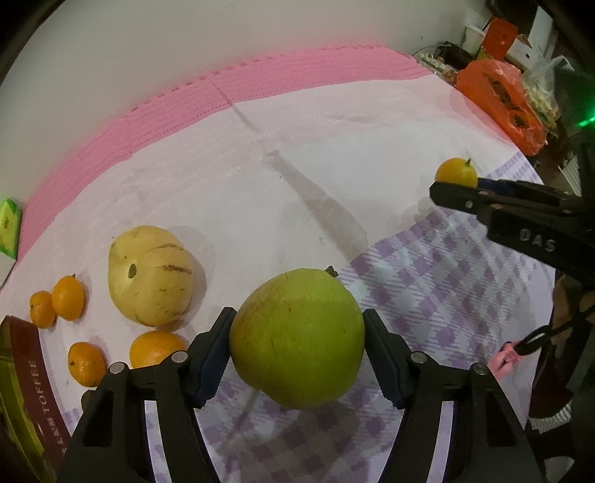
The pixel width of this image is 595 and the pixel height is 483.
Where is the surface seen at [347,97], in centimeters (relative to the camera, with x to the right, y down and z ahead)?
(6.9, -21.5, 26.2)

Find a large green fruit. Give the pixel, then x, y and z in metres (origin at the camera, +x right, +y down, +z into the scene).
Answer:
(298,338), at (0.000, 0.033, 0.082)

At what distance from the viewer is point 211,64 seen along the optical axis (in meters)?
0.275

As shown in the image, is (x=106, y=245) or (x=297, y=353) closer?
(x=297, y=353)

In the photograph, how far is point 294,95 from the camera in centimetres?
25.8

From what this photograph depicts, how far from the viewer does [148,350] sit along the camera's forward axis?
10.6 cm

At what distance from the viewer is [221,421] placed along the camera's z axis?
4.56 inches

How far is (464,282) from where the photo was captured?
0.525ft

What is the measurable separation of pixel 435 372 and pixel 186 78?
1.526ft

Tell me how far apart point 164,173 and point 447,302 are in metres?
0.288

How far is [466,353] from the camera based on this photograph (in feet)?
0.436

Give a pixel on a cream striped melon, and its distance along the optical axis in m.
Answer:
(153, 275), 0.108 m

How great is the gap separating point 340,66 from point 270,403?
1.578ft

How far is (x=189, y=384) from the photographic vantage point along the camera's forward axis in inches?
2.49

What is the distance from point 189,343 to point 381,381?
12.4cm

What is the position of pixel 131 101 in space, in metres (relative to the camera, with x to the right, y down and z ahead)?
(-0.278, -0.250, 0.240)

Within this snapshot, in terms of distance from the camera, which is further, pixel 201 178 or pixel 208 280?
pixel 201 178

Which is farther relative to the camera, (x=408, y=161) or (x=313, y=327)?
(x=408, y=161)

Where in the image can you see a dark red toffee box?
(34,394)

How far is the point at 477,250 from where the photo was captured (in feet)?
0.571

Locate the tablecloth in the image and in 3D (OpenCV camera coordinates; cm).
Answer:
[446,297], at (11.9, 3.7, 15.3)
